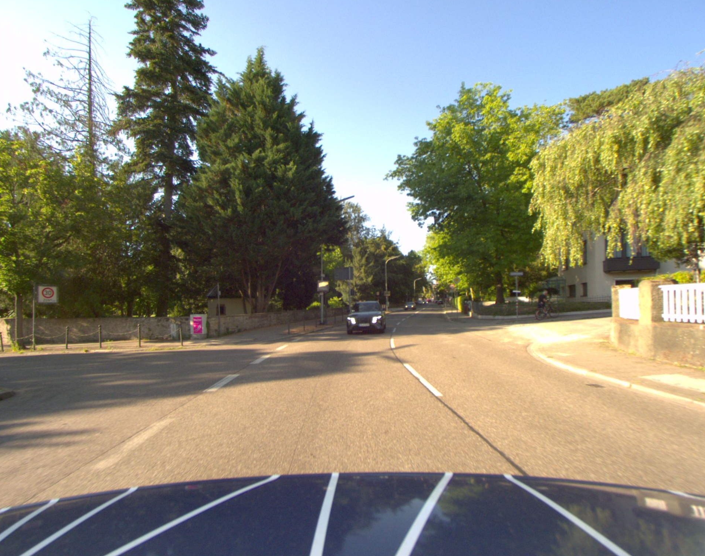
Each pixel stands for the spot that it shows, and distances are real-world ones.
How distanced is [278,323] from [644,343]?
1937cm

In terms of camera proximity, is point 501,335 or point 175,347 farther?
point 501,335

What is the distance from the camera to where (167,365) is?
9.92 metres

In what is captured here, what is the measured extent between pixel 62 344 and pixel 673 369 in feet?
83.4

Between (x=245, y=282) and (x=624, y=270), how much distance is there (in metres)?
25.3

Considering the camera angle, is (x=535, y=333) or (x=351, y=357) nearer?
(x=351, y=357)

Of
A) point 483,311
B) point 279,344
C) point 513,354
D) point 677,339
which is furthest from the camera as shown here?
point 483,311

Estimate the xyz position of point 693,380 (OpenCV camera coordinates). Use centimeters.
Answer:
(650, 199, 664)

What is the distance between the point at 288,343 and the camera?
14.9 meters

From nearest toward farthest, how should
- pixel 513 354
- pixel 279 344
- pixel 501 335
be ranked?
pixel 513 354 → pixel 279 344 → pixel 501 335

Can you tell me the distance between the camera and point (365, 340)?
1538cm

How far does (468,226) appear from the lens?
2479 cm

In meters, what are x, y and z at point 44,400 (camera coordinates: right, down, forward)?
(-6.14, 2.44, 6.17)

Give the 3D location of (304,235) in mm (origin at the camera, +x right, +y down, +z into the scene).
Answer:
(-2732, -2337, 18919)

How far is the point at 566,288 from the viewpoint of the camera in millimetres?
31125

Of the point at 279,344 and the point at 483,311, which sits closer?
the point at 279,344

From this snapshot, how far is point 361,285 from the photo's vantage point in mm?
50229

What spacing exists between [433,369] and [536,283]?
3534 centimetres

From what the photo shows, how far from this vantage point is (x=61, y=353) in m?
14.2

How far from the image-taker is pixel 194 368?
9.33 meters

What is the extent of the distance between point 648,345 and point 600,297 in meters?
19.4

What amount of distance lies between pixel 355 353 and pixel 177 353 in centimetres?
741

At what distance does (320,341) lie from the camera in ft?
48.2
